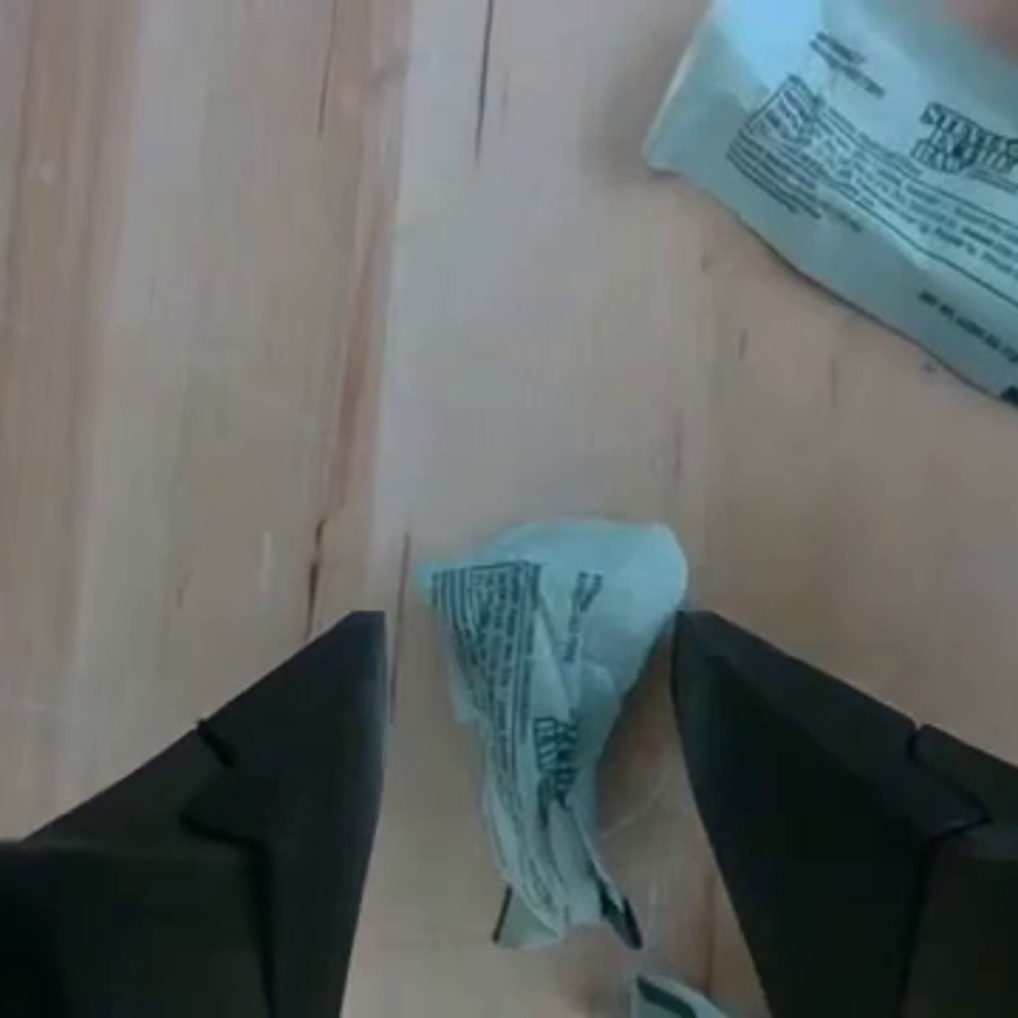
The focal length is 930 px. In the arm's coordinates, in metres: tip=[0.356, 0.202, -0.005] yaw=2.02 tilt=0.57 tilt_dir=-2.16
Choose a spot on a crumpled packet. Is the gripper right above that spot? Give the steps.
Crumpled packet: pixel (541, 694)
Going straight down, the gripper lands at: (553, 660)
Gap right in the picture ~ -0.002 m
Gap up in the picture ~ -0.004 m
Picture right, in the arm's axes = (cos(yaw), sin(yaw)) = (cos(2.02), sin(2.02)) = (-0.434, 0.901)
Picture up, in the arm's axes = (-sin(yaw), cos(yaw)) = (-0.901, -0.434)
Move = gap right * picture right + gap up * picture up = -0.002 * (-0.434, 0.901) + (-0.004) * (-0.901, -0.434) = (0.004, 0.000) m
Goal = tip + move = (0.356, 0.202) + (0.004, 0.000) = (0.360, 0.202) m
Length of the move = sqrt(0.004**2 + 0.000**2) = 0.004 m
Lined up (within 0.02 m)? 0.004 < 0.02, so yes
